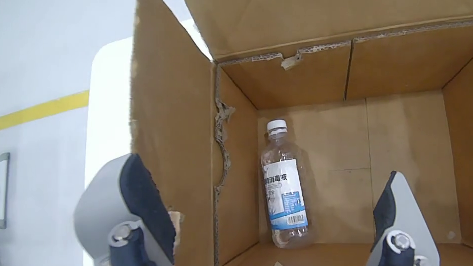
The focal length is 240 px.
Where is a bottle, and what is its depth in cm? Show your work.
Position in the image: (281, 164)
Edges: (264, 187), (304, 181)
Size in pixels = √((304 - 264)² + (187 - 181)²) = 40 px
Real size ≈ 5.6 cm
Distance from the camera = focal length · real size / size in pixels = 240 · 5.6 / 40 = 33.6 cm
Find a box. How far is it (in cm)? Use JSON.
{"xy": [366, 22], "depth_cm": 22.7}
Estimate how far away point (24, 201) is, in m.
1.317
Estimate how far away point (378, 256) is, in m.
0.087
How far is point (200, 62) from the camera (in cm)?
24.4
